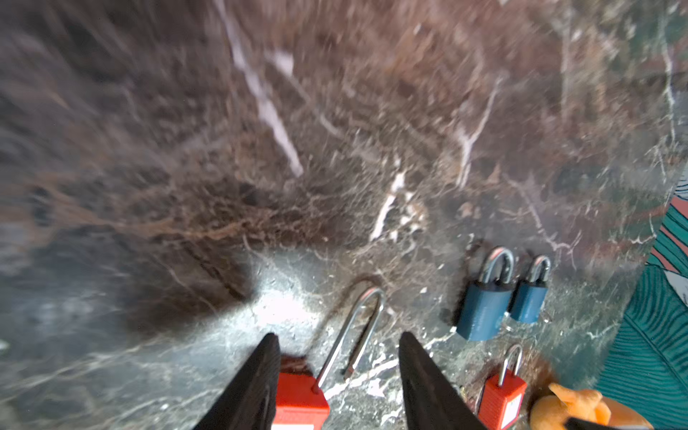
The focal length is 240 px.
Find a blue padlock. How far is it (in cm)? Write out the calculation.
Location: (531, 291)
Edges: (522, 322), (543, 255)
Apparent size = sqrt((543 - 522)**2 + (322 - 255)**2) = 70 px
True size ~ 6.2 cm
Depth = focal length * true size / apparent size = 240 * 6.2 / 70 = 21.3 cm
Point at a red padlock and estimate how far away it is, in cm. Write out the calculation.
Location: (505, 387)
Edges: (486, 381), (524, 392)
Apparent size = sqrt((524 - 486)**2 + (392 - 381)**2) = 40 px
True size ~ 3.9 cm
Depth = focal length * true size / apparent size = 240 * 3.9 / 40 = 23.4 cm
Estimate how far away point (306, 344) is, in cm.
12.9
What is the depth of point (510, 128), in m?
0.173
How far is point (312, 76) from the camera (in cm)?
10.1
